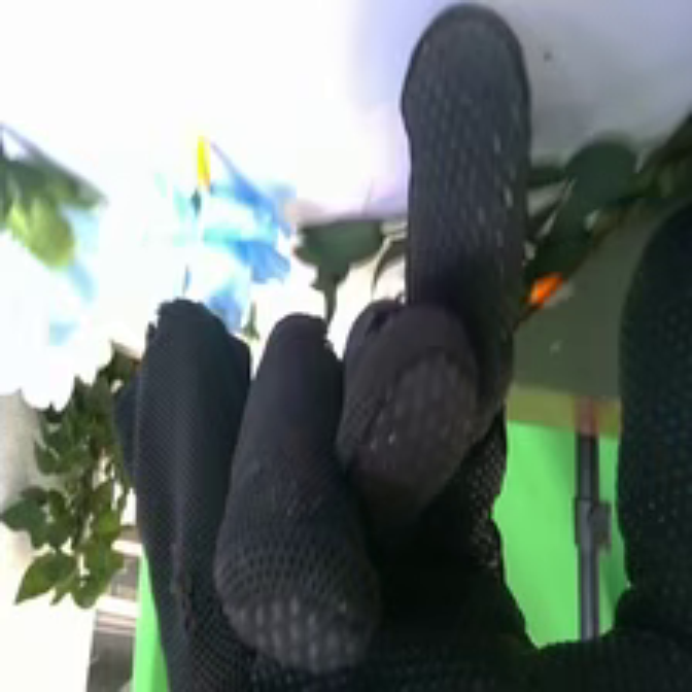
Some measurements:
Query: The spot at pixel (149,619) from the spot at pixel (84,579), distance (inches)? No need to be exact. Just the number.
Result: 73
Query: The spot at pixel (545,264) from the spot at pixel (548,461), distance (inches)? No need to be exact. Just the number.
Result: 45
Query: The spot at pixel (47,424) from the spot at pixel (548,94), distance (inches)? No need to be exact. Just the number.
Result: 123
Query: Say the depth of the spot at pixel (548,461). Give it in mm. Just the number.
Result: 1091
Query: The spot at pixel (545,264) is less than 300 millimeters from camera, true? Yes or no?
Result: yes
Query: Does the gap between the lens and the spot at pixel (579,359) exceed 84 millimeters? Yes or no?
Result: yes
